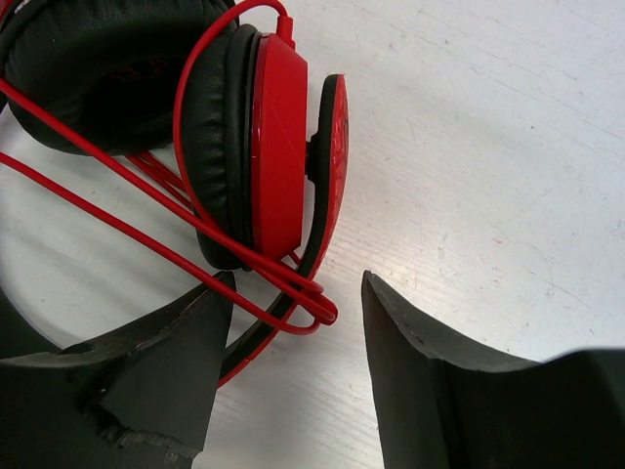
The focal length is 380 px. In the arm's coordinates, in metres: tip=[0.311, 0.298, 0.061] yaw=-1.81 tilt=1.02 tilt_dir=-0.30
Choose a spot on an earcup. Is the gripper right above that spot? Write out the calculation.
Earcup: at (278, 147)
Going straight down, the gripper lands at: (296, 282)
Offset right in the picture ≈ -0.007 m
Offset up in the picture ≈ 0.042 m
Picture right, in the arm's axes = (cos(yaw), sin(yaw)) = (cos(-1.81), sin(-1.81)) = (-0.237, -0.972)
Picture up, in the arm's axes = (-sin(yaw), cos(yaw)) = (0.972, -0.237)
Move = offset right · picture right + offset up · picture up = -0.007 · (-0.237, -0.972) + 0.042 · (0.972, -0.237) = (0.042, -0.003) m
New position = tip + move = (0.311, 0.298) + (0.042, -0.003) = (0.353, 0.295) m
Distance to move = √(0.042² + (-0.003)²) = 0.042 m
Lined up (within 0.02 m)? 0.042 ≥ 0.02, so no
